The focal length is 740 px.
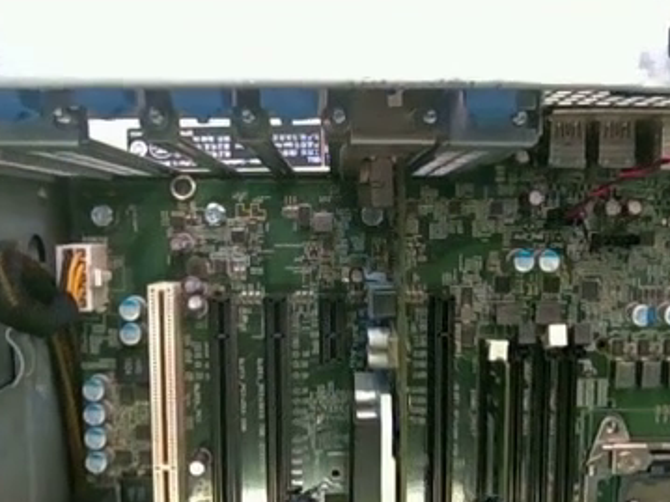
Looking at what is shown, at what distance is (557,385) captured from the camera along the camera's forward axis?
10.85 inches

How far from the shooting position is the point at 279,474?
27.8cm

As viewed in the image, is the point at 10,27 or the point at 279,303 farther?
the point at 279,303

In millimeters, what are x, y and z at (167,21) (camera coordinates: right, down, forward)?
(-28, -38, 126)

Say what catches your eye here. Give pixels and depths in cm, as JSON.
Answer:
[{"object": "motherboard", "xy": [642, 267], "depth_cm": 27.6}]

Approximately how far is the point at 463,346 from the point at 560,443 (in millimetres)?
53

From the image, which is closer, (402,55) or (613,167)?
(402,55)

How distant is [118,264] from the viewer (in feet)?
0.907

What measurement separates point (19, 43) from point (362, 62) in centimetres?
5.7

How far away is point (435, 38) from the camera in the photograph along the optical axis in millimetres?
126

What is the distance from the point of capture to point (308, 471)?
0.912ft

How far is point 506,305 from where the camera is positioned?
27.3cm

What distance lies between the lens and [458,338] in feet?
0.908

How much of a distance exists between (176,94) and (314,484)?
0.175m

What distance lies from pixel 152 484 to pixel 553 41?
0.222 m

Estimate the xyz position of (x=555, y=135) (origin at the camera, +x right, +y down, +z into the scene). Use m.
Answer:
(0.078, -0.041, 0.261)

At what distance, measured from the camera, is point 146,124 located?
168 millimetres

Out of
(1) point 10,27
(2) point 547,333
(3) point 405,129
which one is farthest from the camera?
(2) point 547,333
